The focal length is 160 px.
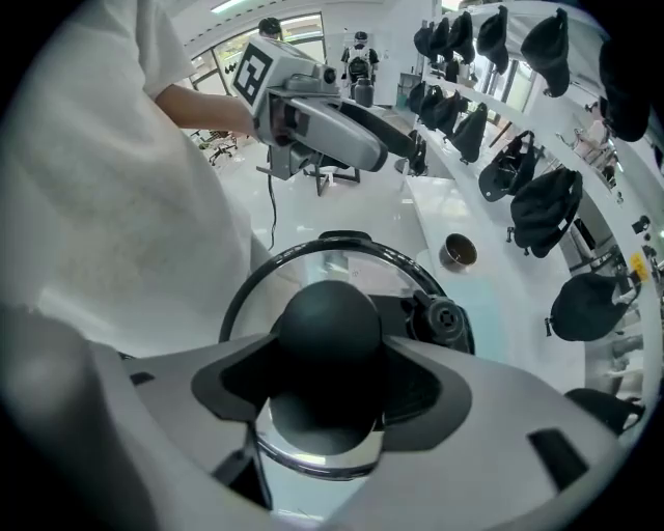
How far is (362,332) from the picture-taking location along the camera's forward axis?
9.3cm

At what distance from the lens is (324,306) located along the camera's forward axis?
9.7 cm

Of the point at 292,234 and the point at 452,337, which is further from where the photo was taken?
the point at 292,234

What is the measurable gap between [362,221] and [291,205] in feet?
2.376

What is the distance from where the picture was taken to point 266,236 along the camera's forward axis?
1.336 m

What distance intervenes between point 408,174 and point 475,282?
43.34 inches

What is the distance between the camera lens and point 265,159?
2108mm

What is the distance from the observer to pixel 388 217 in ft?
4.347

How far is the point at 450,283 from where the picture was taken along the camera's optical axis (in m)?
0.741

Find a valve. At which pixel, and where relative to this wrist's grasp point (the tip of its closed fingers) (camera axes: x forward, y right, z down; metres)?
[443,319], offset (-0.002, 0.097, -0.007)

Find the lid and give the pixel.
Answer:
(302,269)

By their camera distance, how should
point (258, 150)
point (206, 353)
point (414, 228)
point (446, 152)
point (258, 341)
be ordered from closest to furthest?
point (206, 353) → point (258, 341) → point (446, 152) → point (414, 228) → point (258, 150)

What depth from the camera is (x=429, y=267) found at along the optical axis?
3.227 ft

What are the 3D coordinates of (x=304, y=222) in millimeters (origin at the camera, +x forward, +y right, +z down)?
(1368, -233, -352)

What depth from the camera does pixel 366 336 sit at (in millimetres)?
92

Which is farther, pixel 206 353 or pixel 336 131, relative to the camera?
pixel 336 131

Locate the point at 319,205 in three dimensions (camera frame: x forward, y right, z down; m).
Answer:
(1.448, -0.110, -0.535)

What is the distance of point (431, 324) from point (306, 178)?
1.905 metres

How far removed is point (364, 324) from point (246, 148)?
12.256 ft
